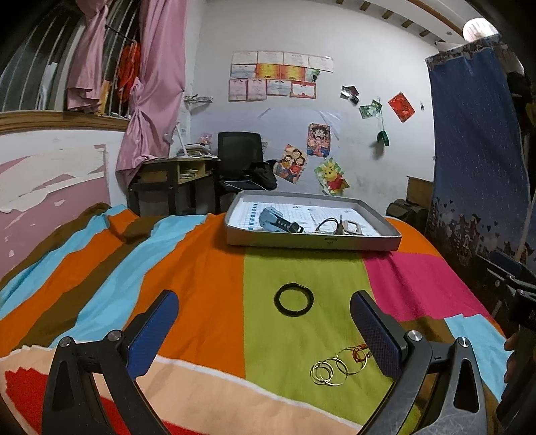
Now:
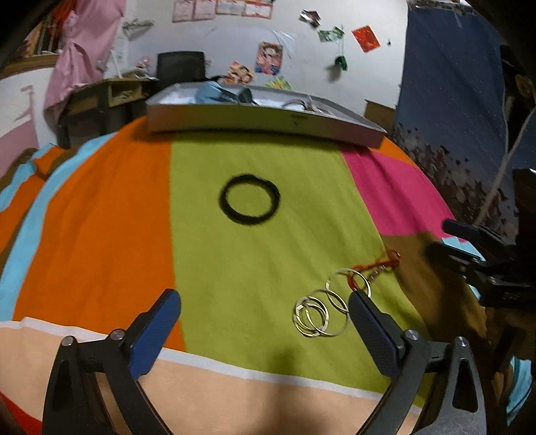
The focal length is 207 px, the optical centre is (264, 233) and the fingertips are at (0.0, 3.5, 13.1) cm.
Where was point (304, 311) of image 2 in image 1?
[318, 369]
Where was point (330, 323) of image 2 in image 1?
[334, 378]
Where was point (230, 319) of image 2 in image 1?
[272, 367]
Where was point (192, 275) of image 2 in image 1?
[254, 342]
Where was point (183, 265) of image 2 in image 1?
[249, 337]
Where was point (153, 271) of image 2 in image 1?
[231, 338]
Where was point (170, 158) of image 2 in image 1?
[243, 268]
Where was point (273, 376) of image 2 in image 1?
[291, 401]
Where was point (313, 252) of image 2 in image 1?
[330, 334]
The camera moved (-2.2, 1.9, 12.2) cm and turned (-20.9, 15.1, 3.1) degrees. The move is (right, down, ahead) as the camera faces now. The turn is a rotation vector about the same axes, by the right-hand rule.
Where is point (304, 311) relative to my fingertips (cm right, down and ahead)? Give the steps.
Same point in image 1: (318, 369)
Lens distortion: too large to triangulate
Depth ≈ 15.7 cm
Right of the camera ≈ 3.2 cm
Down from the camera ≈ 6.4 cm
From the fingertips = (right, down, depth) - fingertips = (3.2, 6.4, 15.7) - (0.0, 3.5, 13.1) = (3.2, 2.9, 2.6) cm
Between the fingers? no
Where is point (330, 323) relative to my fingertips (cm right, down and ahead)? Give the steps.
Same point in image 1: (334, 378)
Lens distortion: too large to triangulate
Depth ≈ 15.4 cm
Right of the camera ≈ 5.5 cm
Down from the camera ≈ 7.6 cm
From the fingertips = (right, down, depth) - fingertips = (5.5, 7.6, 15.4) - (0.0, 3.5, 13.1) = (5.5, 4.1, 2.3) cm
Between the fingers? no
